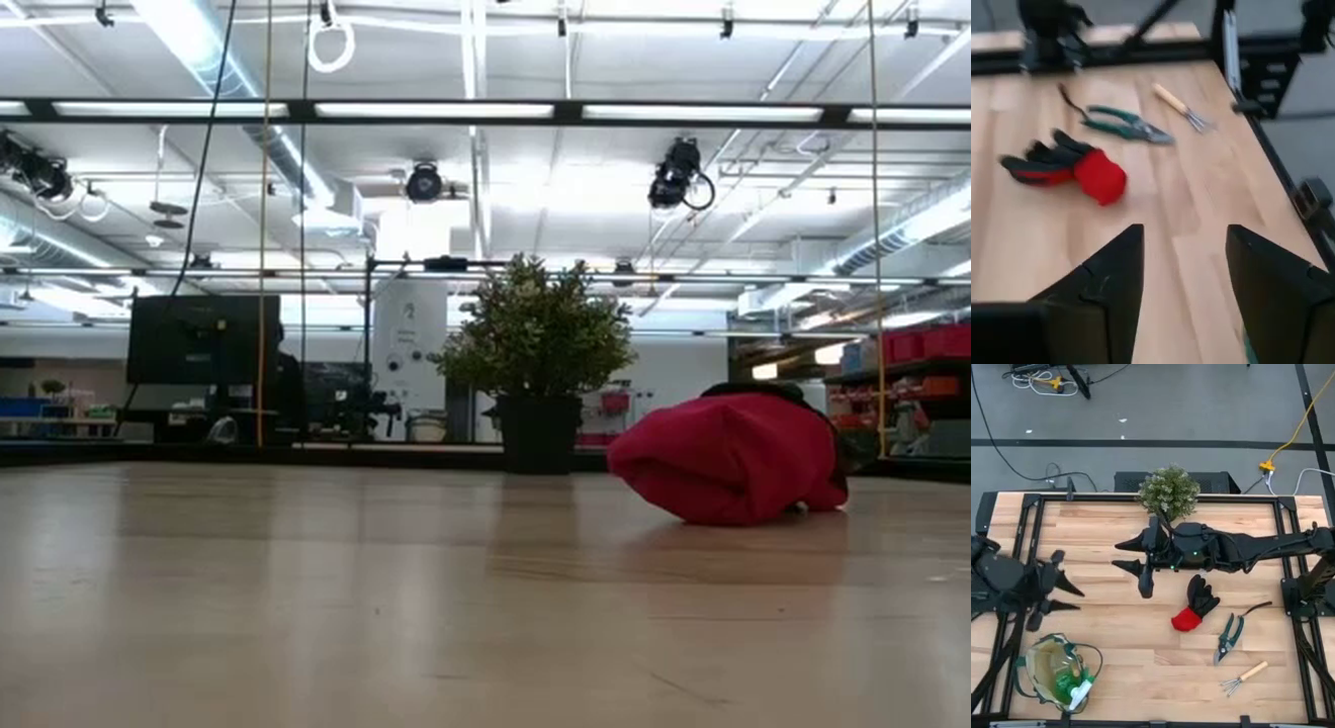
Q: Determine whether the glove at (1069,171) is within 0.18 m of the end-effector fingertips.
A: no
